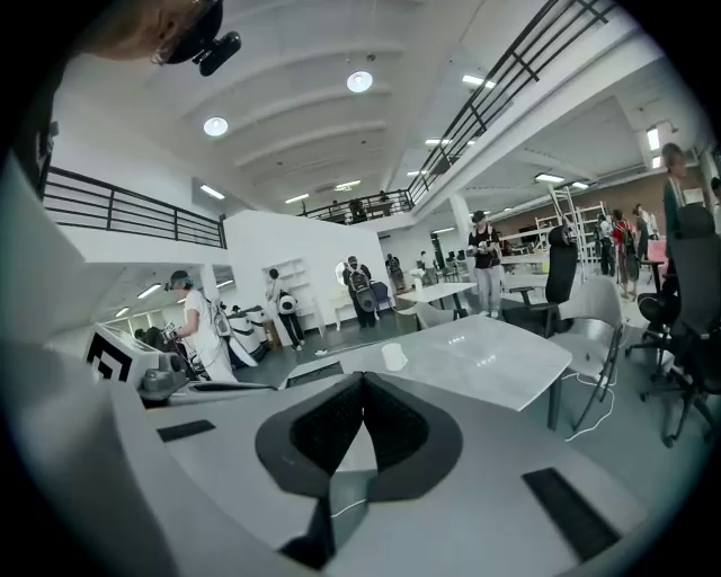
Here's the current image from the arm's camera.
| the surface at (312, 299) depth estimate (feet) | 13.3 |
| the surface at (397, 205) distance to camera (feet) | 19.6 |
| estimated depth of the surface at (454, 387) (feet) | 1.6 |
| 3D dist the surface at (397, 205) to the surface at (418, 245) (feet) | 5.7 |
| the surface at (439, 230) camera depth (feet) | 21.2 |
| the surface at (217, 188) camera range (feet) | 13.3 |
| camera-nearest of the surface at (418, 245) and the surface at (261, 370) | surface at (261, 370) |
